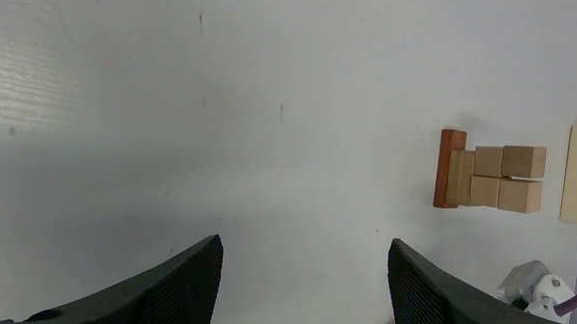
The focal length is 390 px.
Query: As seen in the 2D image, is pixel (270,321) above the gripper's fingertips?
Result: no
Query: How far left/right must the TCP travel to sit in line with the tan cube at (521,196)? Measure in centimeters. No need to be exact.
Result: right: 20 centimetres
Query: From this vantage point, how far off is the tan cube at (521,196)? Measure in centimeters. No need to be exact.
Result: 37 centimetres
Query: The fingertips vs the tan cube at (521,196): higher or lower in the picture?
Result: lower
